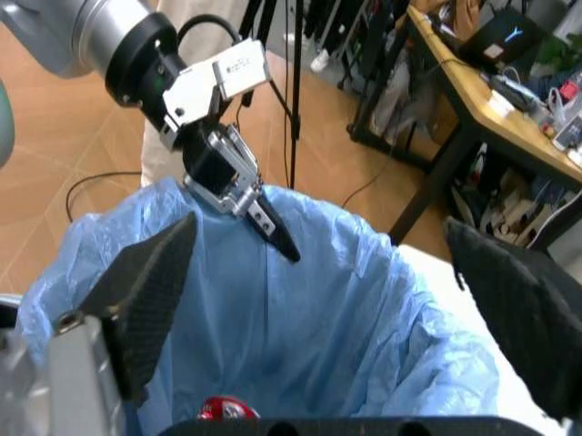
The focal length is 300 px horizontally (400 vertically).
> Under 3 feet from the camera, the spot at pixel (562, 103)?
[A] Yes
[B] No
[B]
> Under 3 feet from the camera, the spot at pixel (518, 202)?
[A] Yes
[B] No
[B]
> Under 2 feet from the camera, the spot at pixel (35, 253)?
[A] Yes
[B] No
[B]
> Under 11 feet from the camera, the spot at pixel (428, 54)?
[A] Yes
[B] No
[A]
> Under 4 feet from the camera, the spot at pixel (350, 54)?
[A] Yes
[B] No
[B]
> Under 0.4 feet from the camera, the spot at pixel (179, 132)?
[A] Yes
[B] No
[B]
